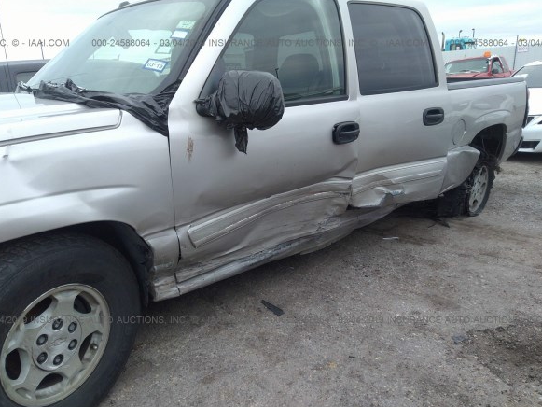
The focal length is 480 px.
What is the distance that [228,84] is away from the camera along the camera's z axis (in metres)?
2.21

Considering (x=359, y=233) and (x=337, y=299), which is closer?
(x=337, y=299)

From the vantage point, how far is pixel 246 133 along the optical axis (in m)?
2.39

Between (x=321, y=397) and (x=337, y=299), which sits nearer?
(x=321, y=397)

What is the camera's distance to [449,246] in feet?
13.9

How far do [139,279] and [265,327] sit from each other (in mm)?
903

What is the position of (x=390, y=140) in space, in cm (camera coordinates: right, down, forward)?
(85, -45, 340)

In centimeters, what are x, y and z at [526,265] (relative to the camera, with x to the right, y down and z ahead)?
(205, 50, 385)

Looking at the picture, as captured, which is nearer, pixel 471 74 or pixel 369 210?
pixel 369 210

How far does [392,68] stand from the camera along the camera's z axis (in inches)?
137

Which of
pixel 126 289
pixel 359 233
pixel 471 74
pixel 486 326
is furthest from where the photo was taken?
pixel 471 74

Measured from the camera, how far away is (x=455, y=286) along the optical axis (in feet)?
11.5

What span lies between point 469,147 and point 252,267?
2482mm

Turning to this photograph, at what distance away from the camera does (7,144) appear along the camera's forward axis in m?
1.80

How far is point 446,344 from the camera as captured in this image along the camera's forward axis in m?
2.77

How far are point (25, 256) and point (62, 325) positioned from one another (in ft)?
1.21

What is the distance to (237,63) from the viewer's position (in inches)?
101

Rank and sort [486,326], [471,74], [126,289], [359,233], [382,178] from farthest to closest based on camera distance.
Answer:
[471,74] > [359,233] > [382,178] > [486,326] > [126,289]

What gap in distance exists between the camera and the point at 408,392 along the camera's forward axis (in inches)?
93.5

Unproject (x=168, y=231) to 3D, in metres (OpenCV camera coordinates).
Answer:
(-0.50, 0.14, 2.32)

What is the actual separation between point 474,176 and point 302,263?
214 centimetres

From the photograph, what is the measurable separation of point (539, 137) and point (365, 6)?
17.9ft

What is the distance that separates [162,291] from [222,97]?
40.3 inches
